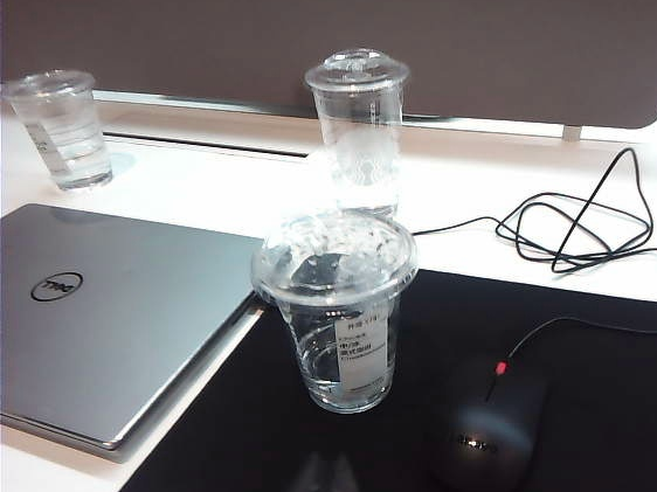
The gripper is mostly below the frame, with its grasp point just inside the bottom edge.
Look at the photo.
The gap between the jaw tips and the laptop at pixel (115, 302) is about thirty-nine centimetres.
